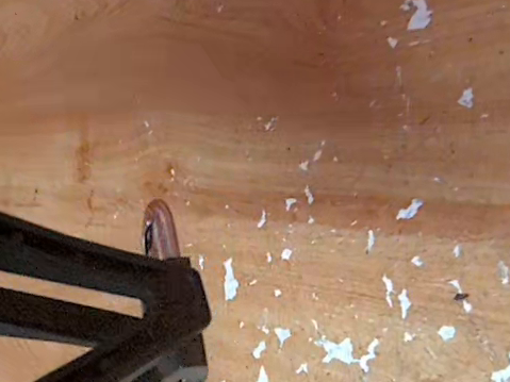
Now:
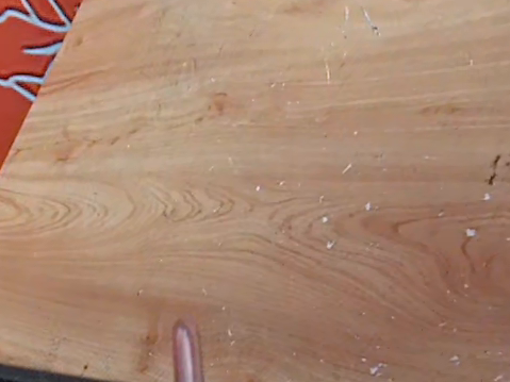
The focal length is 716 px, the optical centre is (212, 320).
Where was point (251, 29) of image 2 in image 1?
out of view
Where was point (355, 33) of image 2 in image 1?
out of view
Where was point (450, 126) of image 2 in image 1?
out of view
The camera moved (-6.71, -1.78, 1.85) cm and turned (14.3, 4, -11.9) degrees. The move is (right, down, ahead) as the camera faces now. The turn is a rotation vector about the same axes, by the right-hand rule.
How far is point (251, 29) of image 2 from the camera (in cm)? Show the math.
Same point in image 1: out of view, so can't triangulate
Estimated depth ≈ 53.6 cm
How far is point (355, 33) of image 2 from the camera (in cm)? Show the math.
Same point in image 1: out of view, so can't triangulate
Estimated depth ≈ 45.8 cm
